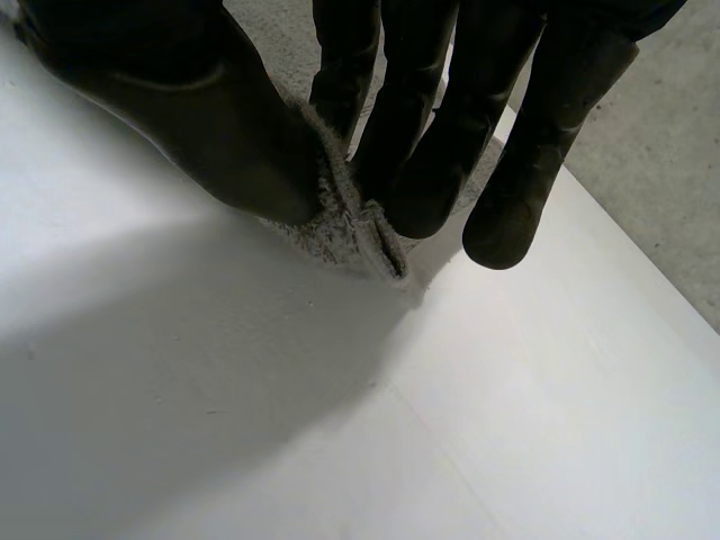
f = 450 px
<question>Estimate the real-world distance between point (710, 415) and point (163, 406). Give it in m.</question>
<answer>~0.425 m</answer>
<question>How far is point (144, 402) from me, looking through this camera? Give it in m.</question>
<answer>~0.118 m</answer>
<question>Can you tell how far point (55, 465) is from the camera? Give it in m.</question>
<answer>~0.100 m</answer>
<question>Could you estimate how far point (622, 255) is from the camera? Give it in m.</question>
<answer>~0.503 m</answer>
